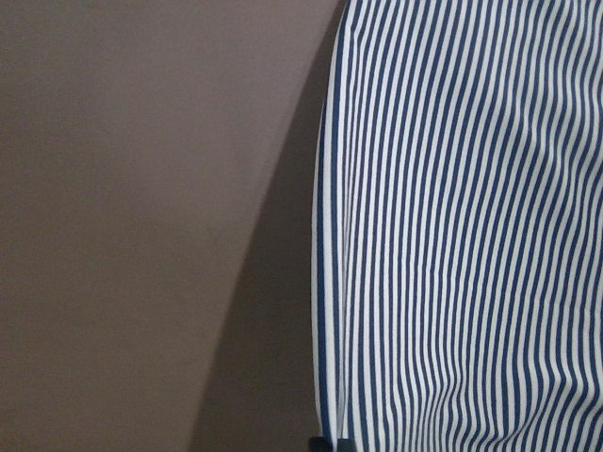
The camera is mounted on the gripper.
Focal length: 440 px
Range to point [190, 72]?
9.2 inches

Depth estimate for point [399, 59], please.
9.8 inches

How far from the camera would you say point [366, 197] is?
9.5 inches

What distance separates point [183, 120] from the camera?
9.1 inches

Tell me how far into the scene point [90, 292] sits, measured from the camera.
8.7 inches

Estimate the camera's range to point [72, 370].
8.6 inches

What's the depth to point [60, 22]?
8.9 inches

